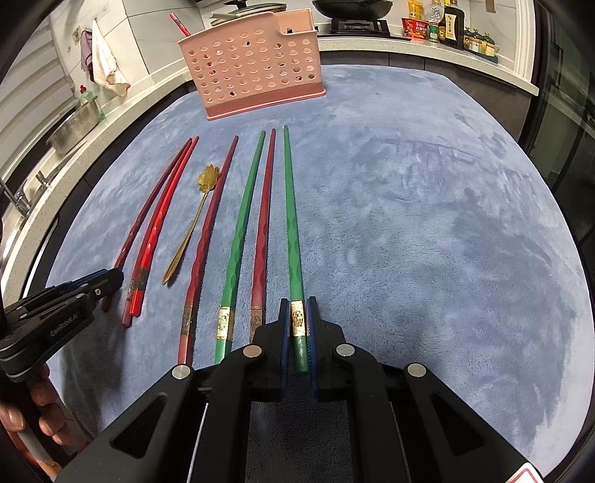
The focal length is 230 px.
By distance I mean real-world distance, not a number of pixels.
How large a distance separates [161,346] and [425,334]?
0.162 meters

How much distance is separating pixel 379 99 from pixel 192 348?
350mm

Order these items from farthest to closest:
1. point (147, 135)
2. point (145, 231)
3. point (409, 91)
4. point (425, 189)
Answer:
point (147, 135) → point (409, 91) → point (145, 231) → point (425, 189)

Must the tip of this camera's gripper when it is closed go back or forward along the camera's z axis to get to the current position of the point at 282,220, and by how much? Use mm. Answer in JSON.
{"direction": "forward", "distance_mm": 33}

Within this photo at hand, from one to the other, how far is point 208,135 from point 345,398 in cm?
31.9

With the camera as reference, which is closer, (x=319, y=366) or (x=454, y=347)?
(x=319, y=366)

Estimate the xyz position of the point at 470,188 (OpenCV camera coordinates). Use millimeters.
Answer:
(145, -52, 150)

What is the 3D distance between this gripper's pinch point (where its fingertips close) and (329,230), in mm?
57

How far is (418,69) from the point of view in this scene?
48.1cm

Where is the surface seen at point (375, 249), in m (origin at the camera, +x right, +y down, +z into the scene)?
(0.047, 0.000, 0.137)

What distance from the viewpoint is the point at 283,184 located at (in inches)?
7.21

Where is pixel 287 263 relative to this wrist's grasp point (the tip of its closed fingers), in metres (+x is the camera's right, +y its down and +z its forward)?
(-0.009, -0.028, 0.013)

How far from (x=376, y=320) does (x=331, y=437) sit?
0.220 feet

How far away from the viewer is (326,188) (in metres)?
0.173

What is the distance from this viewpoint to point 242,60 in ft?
0.728

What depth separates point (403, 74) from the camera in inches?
12.90

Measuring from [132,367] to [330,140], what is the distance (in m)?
0.262

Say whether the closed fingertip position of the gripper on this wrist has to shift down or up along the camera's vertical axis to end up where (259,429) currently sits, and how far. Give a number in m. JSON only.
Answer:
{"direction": "down", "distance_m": 0.056}

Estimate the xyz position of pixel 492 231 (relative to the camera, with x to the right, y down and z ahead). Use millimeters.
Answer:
(144, -14, 127)

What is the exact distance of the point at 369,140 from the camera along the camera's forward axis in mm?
201

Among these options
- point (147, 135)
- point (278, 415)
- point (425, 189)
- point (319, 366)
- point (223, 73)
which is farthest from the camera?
point (147, 135)

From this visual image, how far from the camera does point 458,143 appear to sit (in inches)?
7.33

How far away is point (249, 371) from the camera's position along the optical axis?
6.7cm

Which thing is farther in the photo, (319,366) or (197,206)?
(197,206)

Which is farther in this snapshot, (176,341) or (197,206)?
(197,206)

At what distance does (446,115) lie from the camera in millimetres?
221

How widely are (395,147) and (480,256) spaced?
12.8cm
